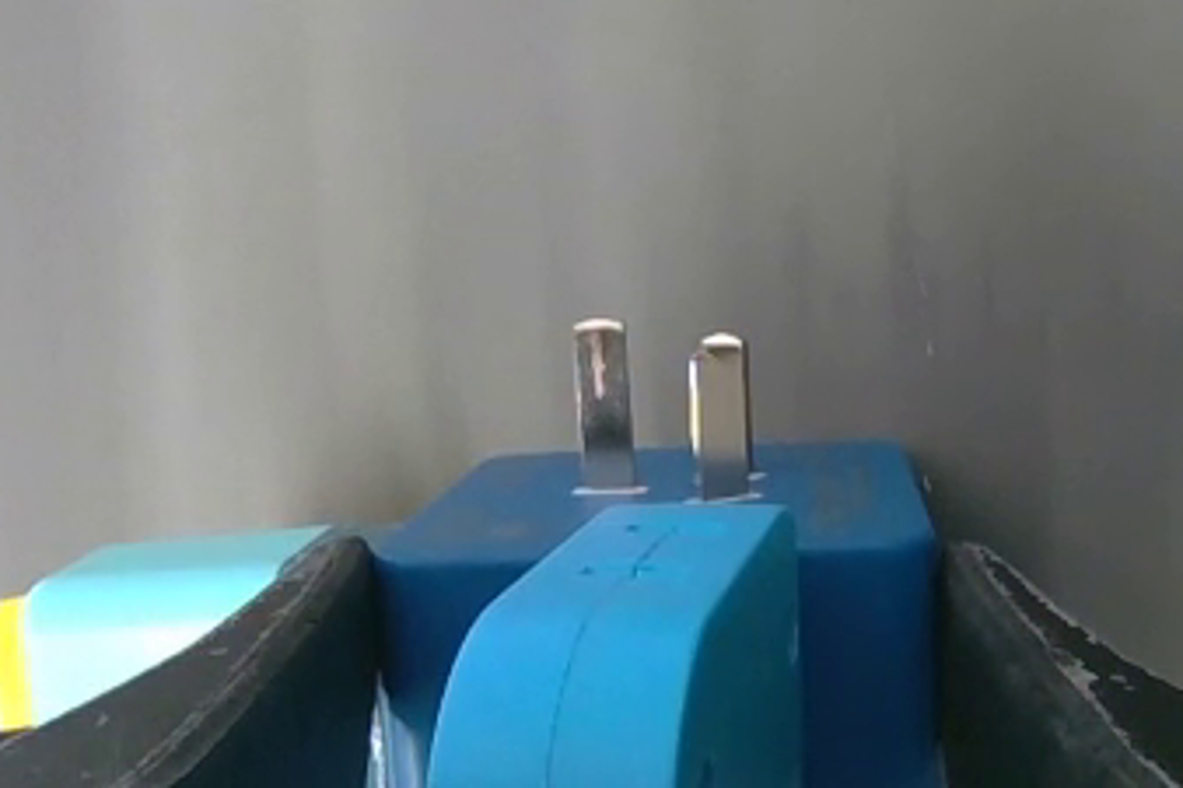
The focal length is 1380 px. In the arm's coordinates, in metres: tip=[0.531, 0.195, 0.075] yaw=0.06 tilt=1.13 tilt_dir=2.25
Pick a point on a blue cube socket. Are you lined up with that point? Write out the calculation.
Blue cube socket: pixel (855, 499)
Where the gripper would land, going straight down: (668, 572)
Offset right in the image ≈ 0.007 m
Offset up in the image ≈ 0.008 m
Image right, in the arm's axes = (cos(yaw), sin(yaw)) = (cos(0.06), sin(0.06)) = (0.998, 0.060)
Image up, in the arm's axes = (-sin(yaw), cos(yaw)) = (-0.060, 0.998)
Move = offset right · image right + offset up · image up = 0.007 · (0.998, 0.060) + 0.008 · (-0.060, 0.998) = (0.007, 0.008) m
Goal = tip + move = (0.531, 0.195) + (0.007, 0.008) = (0.538, 0.203) m
Length of the move = √(0.007² + 0.008²) = 0.011 m
Lined up (within 0.02 m)? 0.011 < 0.02, so yes
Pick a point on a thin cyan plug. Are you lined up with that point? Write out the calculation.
Thin cyan plug: pixel (600, 341)
Where the gripper would land, going straight down: (668, 572)
Offset right in the image ≈ -0.023 m
Offset up in the image ≈ 0.025 m
Image right, in the arm's axes = (cos(yaw), sin(yaw)) = (cos(0.06), sin(0.06)) = (0.998, 0.060)
Image up, in the arm's axes = (-sin(yaw), cos(yaw)) = (-0.060, 0.998)
Move = offset right · image right + offset up · image up = -0.023 · (0.998, 0.060) + 0.025 · (-0.060, 0.998) = (-0.024, 0.024) m
Goal = tip + move = (0.531, 0.195) + (-0.024, 0.024) = (0.507, 0.219) m
Length of the move = √((-0.024)² + 0.024²) = 0.034 m
Lined up (within 0.02 m)? 0.034 ≥ 0.02, so no
